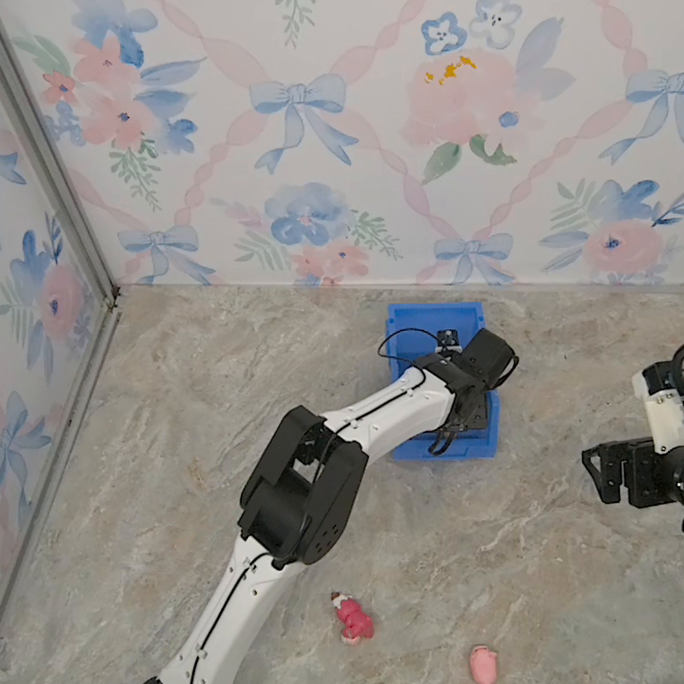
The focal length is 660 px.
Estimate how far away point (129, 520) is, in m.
0.945
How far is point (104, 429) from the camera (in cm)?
104.4
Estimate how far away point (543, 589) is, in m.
0.880
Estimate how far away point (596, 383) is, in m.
1.093
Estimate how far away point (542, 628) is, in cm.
85.0
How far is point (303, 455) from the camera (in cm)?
65.1
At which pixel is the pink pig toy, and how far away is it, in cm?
(483, 661), 80.8 cm
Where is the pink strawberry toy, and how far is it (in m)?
(354, 624), 0.818 m
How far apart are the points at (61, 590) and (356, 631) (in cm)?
40.4
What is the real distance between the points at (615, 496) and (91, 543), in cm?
70.2
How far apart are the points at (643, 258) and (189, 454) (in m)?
0.870
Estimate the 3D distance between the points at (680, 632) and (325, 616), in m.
0.460
